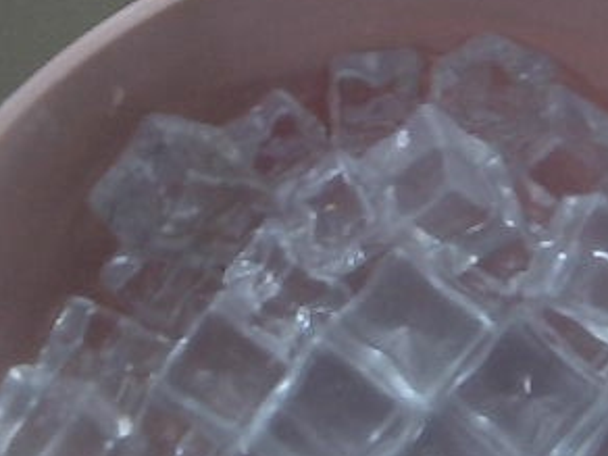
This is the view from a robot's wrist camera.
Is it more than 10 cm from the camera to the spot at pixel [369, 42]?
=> yes
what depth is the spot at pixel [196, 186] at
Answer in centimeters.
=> 21.0 cm
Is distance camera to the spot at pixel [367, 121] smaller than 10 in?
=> yes
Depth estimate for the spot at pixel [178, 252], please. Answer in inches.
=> 8.3 in
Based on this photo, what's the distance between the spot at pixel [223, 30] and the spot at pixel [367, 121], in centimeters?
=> 3.7 cm
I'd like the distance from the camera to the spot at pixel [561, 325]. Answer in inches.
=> 7.8 in
